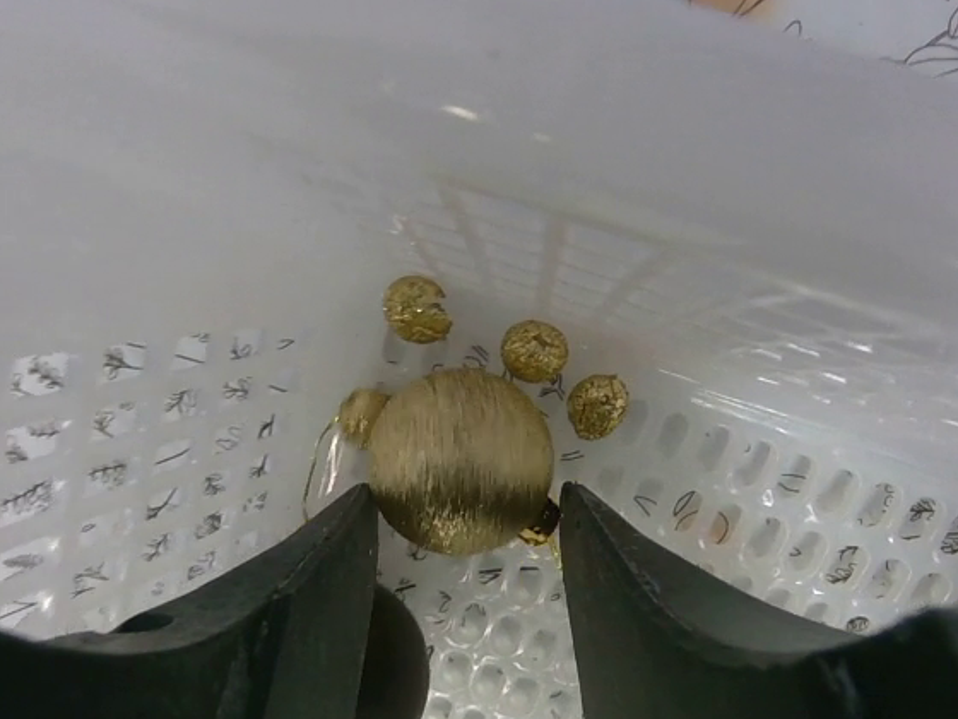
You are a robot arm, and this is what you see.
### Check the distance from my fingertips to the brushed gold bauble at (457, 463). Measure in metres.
The fingertips are 0.023 m from the brushed gold bauble at (457, 463).

